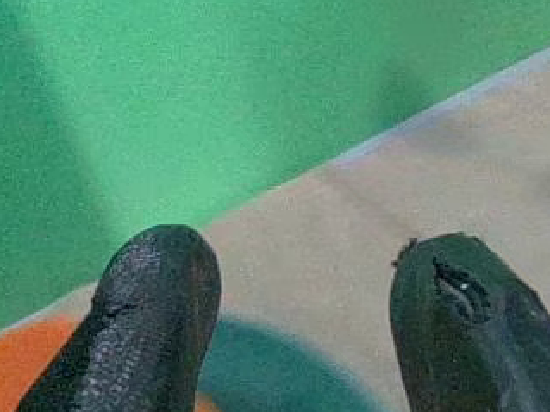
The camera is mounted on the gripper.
* **3D distance between pixel x=7, y=240 and pixel x=540, y=161 (centimetres):** 27
* **pixel x=480, y=156 depth (from camera) (centimetres):** 39
* **pixel x=540, y=161 camera depth (centimetres):** 37
* **viewer distance to pixel x=159, y=321 (centimetres):** 7
* **lens-to-pixel x=445, y=276 distance (centimetres):** 8
* **line length pixel x=159, y=321 to pixel x=445, y=276 (centimetres):** 3
* **pixel x=7, y=240 distance from lens (centimetres):** 34
